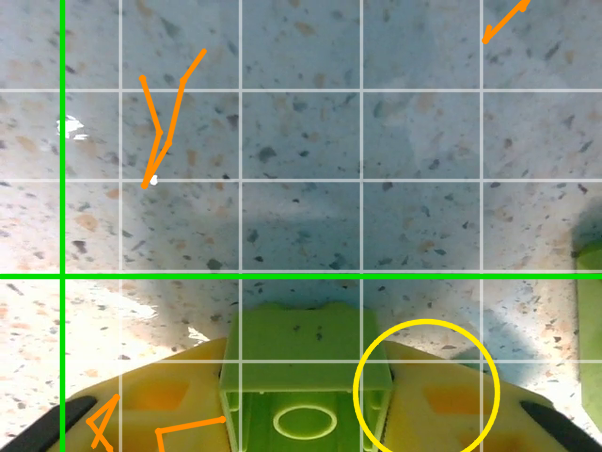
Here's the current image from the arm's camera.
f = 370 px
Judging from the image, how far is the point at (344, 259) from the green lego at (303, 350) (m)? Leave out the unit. 0.021
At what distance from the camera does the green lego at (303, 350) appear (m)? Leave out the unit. 0.073
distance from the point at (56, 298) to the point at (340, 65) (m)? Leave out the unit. 0.079
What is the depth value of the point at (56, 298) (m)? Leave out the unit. 0.083
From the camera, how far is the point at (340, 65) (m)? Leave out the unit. 0.060
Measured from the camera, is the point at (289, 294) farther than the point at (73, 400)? Yes.
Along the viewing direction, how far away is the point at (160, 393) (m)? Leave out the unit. 0.070
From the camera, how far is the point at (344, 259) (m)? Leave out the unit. 0.081
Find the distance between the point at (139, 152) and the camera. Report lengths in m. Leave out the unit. 0.066
